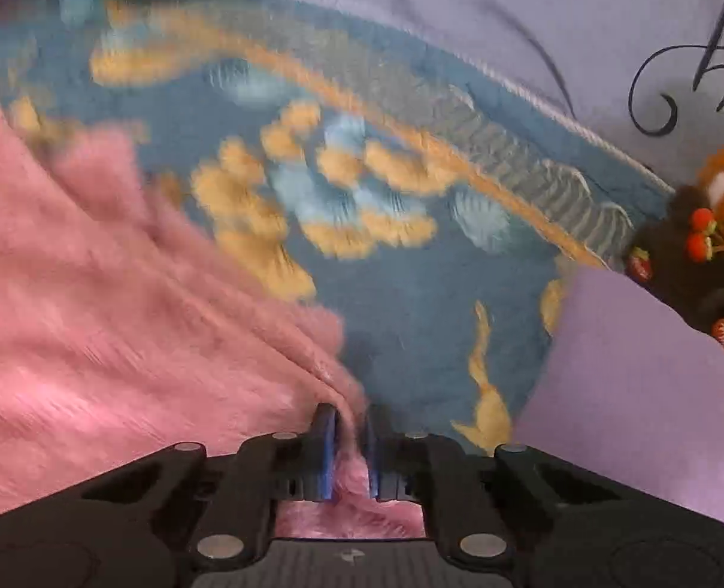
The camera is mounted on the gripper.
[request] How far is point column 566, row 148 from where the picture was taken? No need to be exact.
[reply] 424 mm
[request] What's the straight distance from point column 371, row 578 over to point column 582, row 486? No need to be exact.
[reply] 46 mm
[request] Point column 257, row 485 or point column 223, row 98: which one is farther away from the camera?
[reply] point column 223, row 98
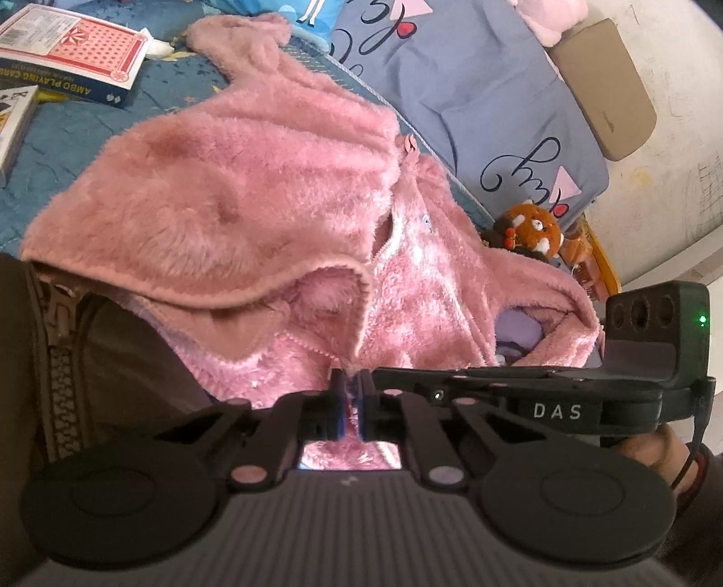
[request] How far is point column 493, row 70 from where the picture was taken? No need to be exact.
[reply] 572 mm
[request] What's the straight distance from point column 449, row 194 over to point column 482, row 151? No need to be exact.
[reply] 305 mm
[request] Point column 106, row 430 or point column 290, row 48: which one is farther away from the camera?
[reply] point column 290, row 48
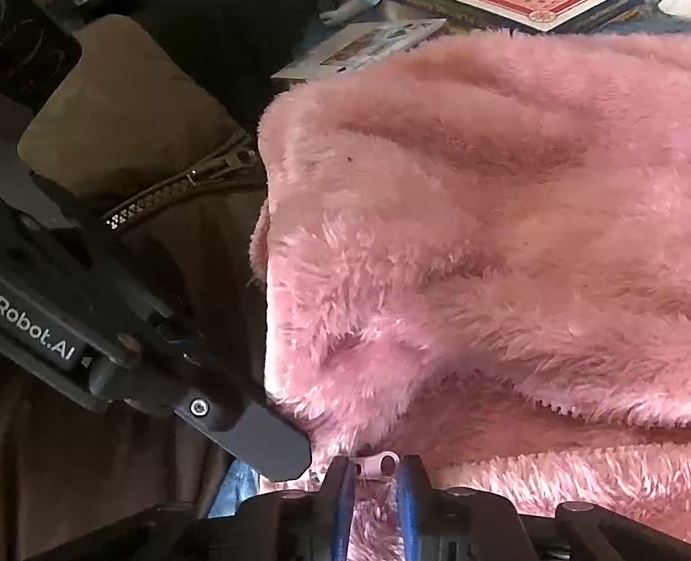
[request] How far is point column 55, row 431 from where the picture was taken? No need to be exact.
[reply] 159 mm
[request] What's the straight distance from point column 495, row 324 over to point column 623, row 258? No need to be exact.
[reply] 56 mm
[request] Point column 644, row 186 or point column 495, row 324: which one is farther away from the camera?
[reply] point column 644, row 186
